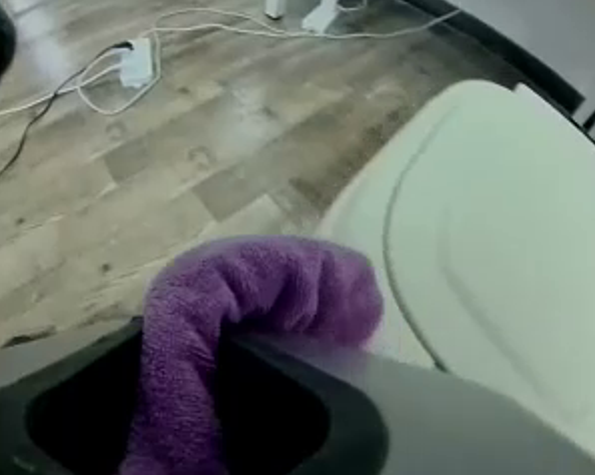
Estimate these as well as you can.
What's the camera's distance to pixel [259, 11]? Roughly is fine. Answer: Maybe 38 in.
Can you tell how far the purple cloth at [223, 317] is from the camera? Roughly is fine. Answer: Estimated at 4 in.
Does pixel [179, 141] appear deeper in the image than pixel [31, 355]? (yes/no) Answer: yes
